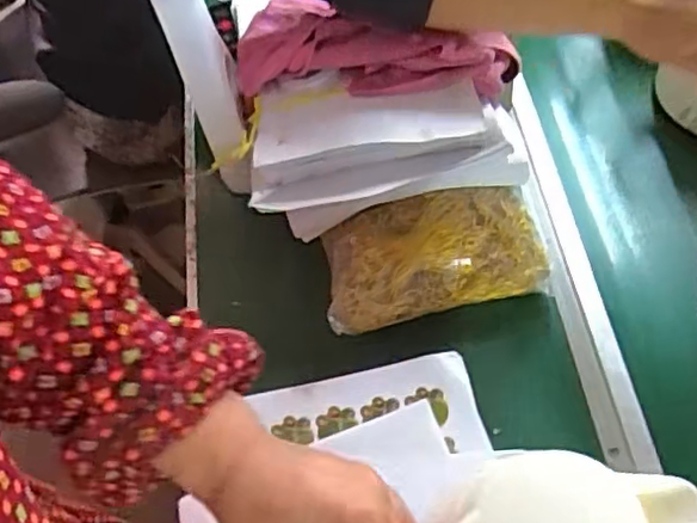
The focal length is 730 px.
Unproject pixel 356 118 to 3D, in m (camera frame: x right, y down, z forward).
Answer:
(0.007, -0.112, 0.577)

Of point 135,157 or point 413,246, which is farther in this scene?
point 135,157

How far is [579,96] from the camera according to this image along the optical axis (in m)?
0.773

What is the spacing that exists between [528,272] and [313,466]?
0.290m

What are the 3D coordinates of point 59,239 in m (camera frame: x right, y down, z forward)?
(-0.140, -0.011, 0.376)

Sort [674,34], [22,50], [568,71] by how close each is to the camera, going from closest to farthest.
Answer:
[674,34] < [568,71] < [22,50]

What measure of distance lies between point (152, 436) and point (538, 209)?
1.358 feet

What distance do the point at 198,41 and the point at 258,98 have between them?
0.063m

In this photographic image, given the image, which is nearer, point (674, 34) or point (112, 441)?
point (112, 441)

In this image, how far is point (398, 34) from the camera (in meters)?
0.572

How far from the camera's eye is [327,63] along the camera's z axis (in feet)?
1.945

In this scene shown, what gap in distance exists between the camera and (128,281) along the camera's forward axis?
38.6 centimetres

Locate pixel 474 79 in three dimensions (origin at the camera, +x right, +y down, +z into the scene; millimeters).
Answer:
(102, -147, 582)

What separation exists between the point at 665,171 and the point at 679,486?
1.392 ft

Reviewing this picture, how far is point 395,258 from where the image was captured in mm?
589

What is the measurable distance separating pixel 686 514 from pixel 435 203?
12.37 inches

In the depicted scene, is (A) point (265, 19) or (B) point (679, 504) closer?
(B) point (679, 504)

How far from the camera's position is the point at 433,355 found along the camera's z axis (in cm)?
62.0

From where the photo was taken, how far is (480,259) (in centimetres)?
59.7

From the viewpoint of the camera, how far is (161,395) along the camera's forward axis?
369 mm

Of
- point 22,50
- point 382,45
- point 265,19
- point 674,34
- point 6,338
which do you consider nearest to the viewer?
point 6,338

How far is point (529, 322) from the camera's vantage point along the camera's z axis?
0.620 m

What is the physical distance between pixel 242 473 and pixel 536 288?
328 mm
